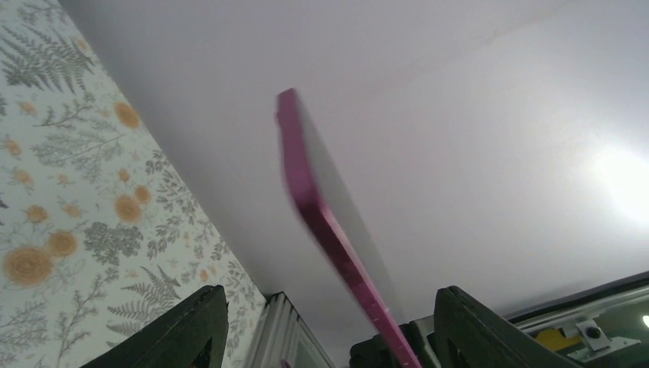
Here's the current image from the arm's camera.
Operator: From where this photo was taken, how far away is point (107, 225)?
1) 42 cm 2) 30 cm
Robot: 1
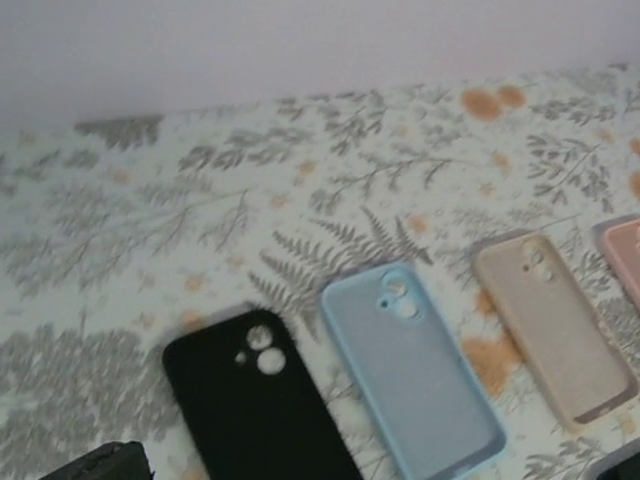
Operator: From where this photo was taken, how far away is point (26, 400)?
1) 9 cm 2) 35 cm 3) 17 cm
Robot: 2
